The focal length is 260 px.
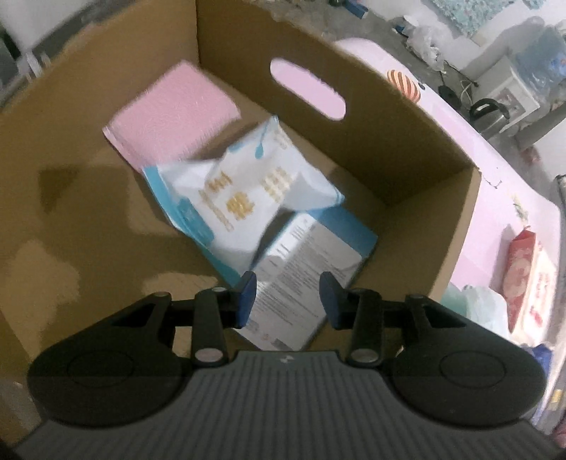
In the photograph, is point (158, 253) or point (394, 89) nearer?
point (394, 89)

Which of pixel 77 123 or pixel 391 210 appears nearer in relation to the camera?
pixel 77 123

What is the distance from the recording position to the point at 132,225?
0.630 feet

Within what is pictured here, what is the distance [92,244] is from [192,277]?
0.316 ft

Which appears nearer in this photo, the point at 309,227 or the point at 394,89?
the point at 394,89

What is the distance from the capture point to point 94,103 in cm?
14.7

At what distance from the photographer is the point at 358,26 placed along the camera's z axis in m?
1.057

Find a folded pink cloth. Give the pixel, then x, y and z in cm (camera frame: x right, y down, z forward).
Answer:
[173,113], at (-9.1, -8.3, 18.7)

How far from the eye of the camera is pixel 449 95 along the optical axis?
1.057m

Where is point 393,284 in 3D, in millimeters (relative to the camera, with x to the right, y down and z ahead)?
(63, 40, 145)

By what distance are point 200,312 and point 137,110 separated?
0.614 feet

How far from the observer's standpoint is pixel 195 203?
16.7cm

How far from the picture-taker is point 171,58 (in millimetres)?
187

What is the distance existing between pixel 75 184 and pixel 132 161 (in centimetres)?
7.3

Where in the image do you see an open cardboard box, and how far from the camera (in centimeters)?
(407, 166), 18.8 centimeters

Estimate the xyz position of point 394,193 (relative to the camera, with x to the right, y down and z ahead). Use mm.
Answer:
(95, -21, 220)

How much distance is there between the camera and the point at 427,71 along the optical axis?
3.519ft

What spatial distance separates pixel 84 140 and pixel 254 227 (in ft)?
0.521

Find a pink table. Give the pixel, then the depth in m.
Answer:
(502, 198), 0.310 m

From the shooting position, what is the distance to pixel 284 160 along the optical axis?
0.174 metres

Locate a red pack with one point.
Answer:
[527,283]
